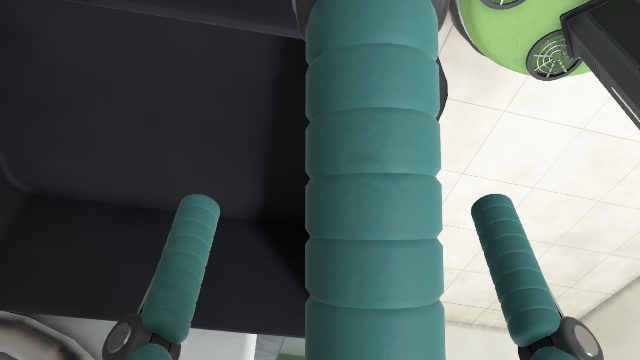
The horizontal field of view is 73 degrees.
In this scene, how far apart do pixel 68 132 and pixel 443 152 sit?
1.362m

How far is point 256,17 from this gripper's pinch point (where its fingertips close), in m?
0.093

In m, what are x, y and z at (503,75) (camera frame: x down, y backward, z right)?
(-0.327, -1.353, 0.575)

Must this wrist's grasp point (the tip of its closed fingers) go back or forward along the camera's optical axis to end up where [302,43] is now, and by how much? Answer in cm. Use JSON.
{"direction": "forward", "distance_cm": 20.9}

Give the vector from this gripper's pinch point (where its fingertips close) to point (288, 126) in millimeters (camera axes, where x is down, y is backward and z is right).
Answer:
(-37, -267, -37)

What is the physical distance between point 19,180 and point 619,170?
1.862m

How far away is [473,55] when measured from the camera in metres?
1.307

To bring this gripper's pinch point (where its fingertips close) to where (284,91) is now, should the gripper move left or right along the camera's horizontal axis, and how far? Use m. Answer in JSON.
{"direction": "left", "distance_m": 0.038}

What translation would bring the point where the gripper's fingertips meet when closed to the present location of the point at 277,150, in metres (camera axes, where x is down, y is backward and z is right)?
(-0.016, -0.288, -0.049)

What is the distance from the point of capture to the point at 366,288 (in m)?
0.038

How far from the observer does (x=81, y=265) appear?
414 mm

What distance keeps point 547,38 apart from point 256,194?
0.878 metres

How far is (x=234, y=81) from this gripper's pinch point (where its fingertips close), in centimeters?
25.8

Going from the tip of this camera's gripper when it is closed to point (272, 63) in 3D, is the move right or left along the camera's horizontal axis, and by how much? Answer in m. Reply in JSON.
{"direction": "left", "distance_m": 0.047}

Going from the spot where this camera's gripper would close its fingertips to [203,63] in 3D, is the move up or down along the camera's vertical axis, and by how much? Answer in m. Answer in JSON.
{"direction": "up", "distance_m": 0.083}

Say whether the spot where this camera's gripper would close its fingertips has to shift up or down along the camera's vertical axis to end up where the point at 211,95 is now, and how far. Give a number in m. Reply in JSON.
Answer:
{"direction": "up", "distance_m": 0.061}

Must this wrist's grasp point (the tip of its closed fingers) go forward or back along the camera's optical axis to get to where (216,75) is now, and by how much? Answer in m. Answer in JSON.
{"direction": "forward", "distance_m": 0.231}

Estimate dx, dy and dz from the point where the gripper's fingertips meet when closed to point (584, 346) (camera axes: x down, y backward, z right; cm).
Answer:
(5.4, 2.2, 5.8)

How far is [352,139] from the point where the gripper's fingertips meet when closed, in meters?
0.092

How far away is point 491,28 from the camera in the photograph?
100.1 cm
